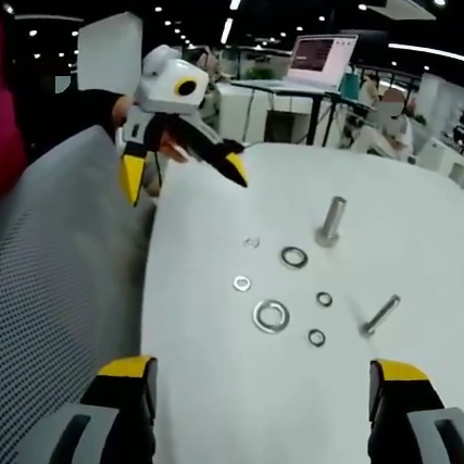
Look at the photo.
the washer at column 268, row 327 physical width: 3.5 cm
estimated depth of the washer at column 268, row 327: 21.3 cm
